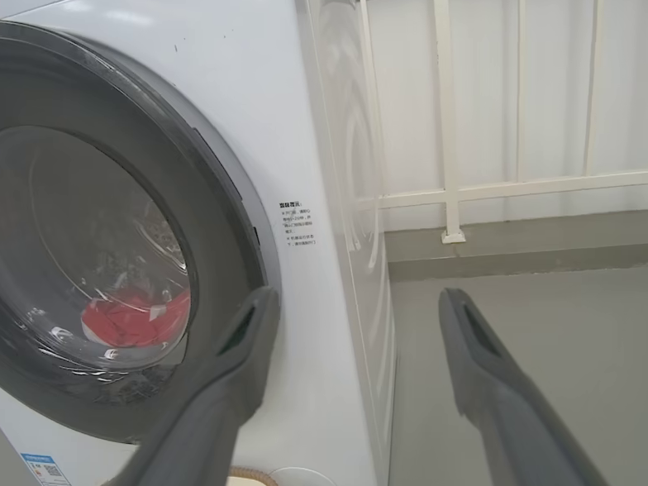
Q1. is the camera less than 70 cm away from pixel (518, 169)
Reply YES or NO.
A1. NO

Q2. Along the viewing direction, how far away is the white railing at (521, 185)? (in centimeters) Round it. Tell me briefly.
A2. Close to 121 cm.

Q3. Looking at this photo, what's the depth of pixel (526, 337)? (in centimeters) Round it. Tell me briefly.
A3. Around 89 cm.

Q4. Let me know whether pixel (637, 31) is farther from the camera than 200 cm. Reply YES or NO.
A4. NO

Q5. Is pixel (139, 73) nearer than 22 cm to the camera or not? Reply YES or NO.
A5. NO

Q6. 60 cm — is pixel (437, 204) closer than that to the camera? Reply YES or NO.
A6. NO

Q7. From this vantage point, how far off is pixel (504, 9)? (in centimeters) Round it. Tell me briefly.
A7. Around 117 cm.

